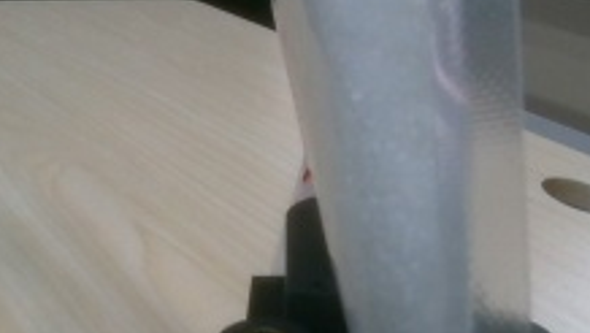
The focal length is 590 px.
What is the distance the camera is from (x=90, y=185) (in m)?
0.30

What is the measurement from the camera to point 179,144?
0.36 meters

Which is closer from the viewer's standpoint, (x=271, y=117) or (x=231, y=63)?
(x=271, y=117)

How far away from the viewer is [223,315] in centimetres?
22.5

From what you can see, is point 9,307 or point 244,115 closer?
point 9,307

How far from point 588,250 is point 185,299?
22.4 centimetres

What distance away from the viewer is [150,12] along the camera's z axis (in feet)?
2.12

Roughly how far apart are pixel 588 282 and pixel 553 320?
0.05 meters

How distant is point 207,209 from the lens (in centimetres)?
29.5

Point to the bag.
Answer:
(407,152)

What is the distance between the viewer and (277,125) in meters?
0.41

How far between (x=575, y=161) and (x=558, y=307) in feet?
0.68

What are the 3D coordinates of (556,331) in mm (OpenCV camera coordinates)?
(113, 71, 248)

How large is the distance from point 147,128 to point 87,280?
6.27 inches

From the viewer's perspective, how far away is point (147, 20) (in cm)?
61.5

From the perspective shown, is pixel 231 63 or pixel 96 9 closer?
pixel 231 63

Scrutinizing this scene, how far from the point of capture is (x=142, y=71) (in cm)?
46.7

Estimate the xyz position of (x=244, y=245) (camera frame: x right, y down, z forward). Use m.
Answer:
(-0.023, 0.037, 0.271)
